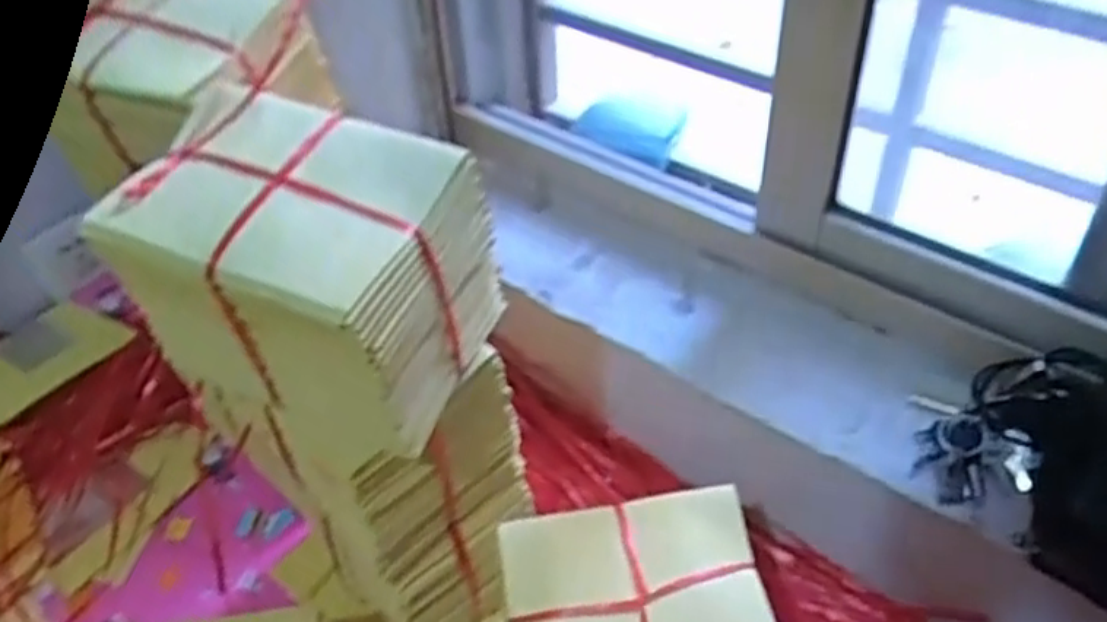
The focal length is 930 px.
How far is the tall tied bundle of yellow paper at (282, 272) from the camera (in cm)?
51.4
